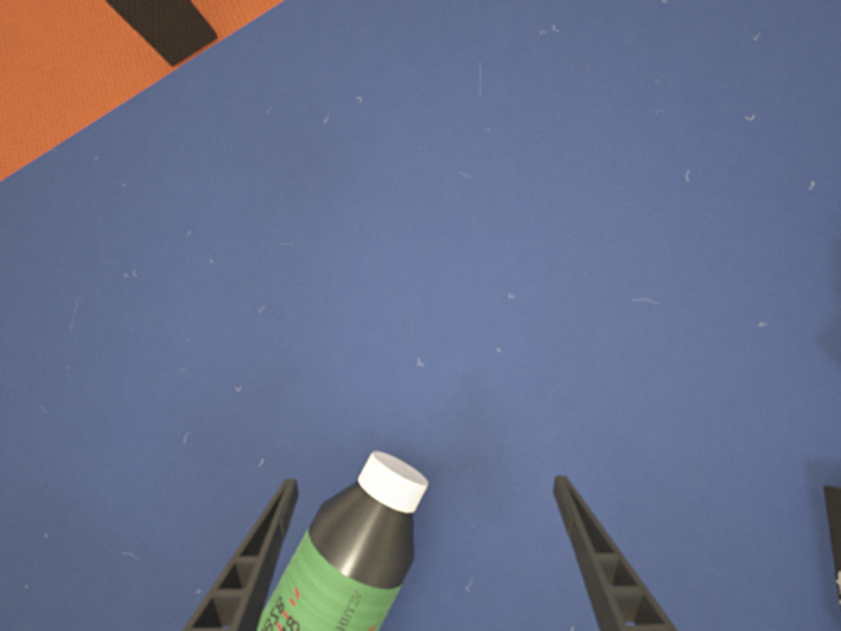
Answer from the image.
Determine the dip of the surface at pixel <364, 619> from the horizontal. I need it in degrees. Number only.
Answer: 52
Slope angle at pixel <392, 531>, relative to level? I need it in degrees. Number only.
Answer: 51
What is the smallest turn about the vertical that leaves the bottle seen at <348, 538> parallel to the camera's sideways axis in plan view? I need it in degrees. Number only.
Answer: 61
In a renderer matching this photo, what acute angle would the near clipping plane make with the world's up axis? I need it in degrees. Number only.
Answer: 71
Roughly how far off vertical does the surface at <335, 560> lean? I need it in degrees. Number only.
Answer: 88
